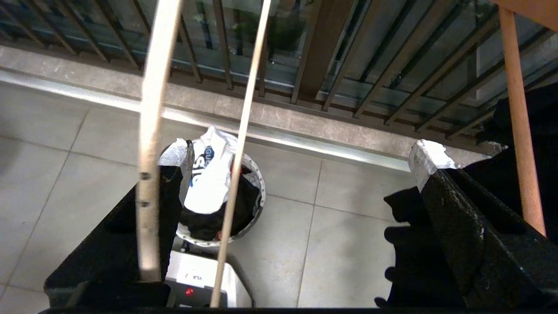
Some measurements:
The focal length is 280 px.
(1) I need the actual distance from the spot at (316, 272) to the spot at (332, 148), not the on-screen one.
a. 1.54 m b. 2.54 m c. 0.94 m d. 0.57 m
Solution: d.
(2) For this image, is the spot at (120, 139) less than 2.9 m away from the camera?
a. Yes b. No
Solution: a.
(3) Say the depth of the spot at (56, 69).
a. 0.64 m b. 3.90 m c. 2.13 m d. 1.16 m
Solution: d.
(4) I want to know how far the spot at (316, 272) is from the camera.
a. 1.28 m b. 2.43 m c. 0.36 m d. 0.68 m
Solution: a.
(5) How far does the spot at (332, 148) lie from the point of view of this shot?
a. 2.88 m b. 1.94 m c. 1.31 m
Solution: c.
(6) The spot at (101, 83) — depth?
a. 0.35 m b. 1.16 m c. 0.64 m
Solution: b.
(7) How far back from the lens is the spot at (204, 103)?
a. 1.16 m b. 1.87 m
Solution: a.
